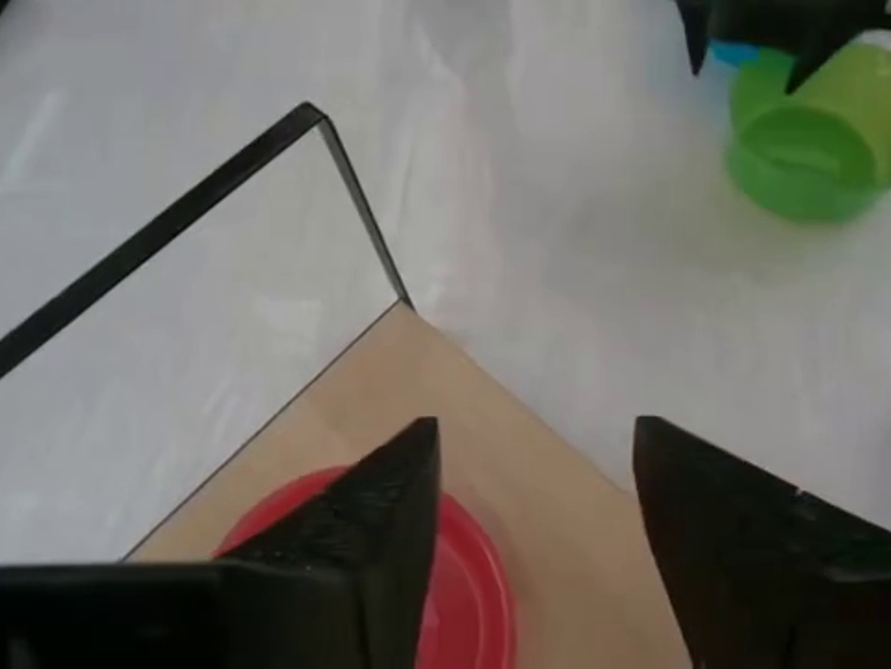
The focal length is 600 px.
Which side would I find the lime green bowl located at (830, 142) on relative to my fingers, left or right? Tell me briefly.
Right, I think.

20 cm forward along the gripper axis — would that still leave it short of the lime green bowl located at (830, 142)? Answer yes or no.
Yes

